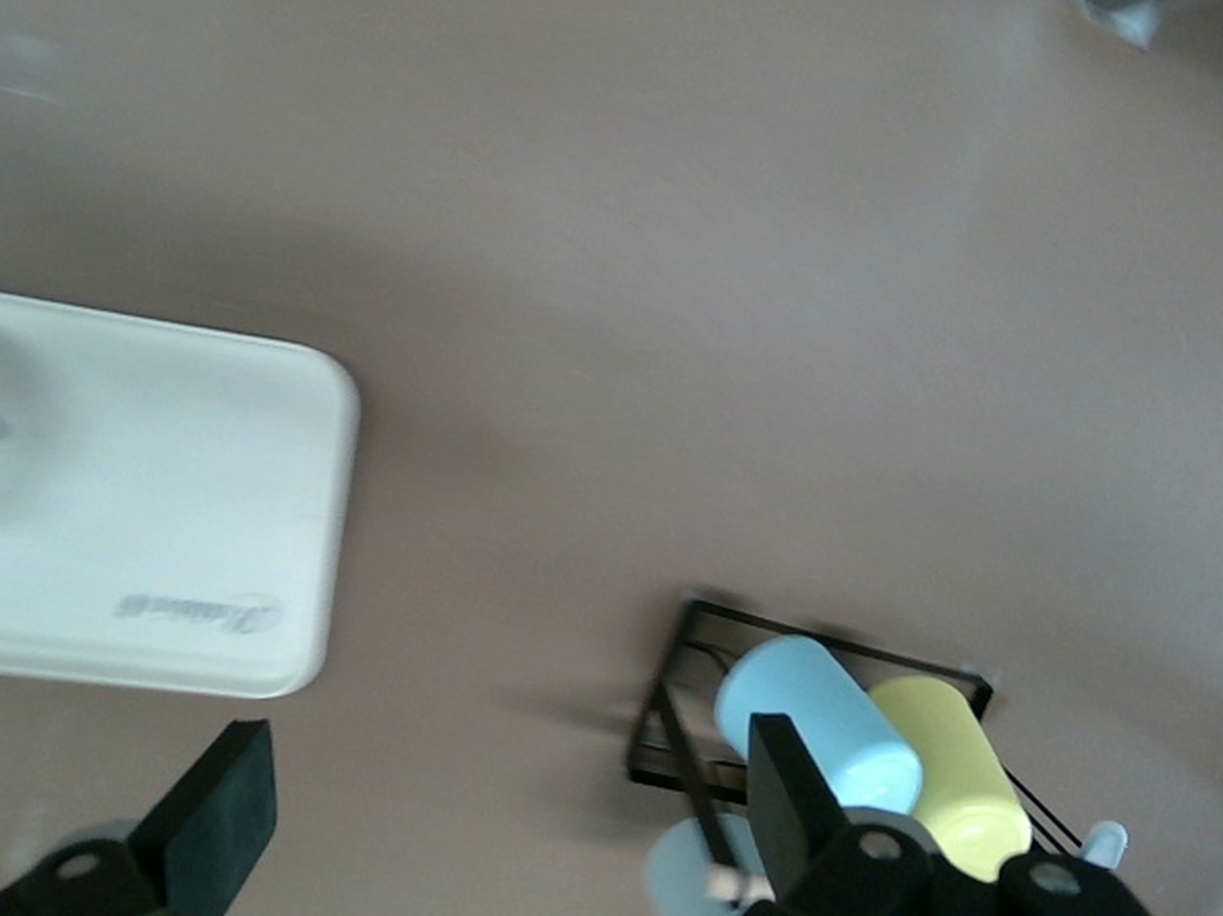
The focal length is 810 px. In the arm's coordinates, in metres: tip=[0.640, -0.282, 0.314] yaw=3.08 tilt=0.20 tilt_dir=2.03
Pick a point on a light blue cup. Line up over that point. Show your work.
Light blue cup: pixel (788, 676)
Spot straight below the gripper: (491, 391)
Gap right in the image ≈ 0.145 m
Gap up in the image ≈ -0.131 m
Image right, in the arm's axes = (cos(yaw), sin(yaw)) = (cos(3.08), sin(3.08)) = (-0.998, 0.062)
Image up, in the arm's axes = (-sin(yaw), cos(yaw)) = (-0.062, -0.998)
Move = gap right × image right + gap up × image up = 0.145 × (-0.998, 0.062) + (-0.131) × (-0.062, -0.998) = (-0.137, 0.140) m
Target = tip + move = (0.640, -0.282) + (-0.137, 0.140) = (0.503, -0.142) m
Length of the move = √((-0.137)² + 0.140²) = 0.196 m
Lined up already (within 0.02 m)? 0.196 ≥ 0.02, so no
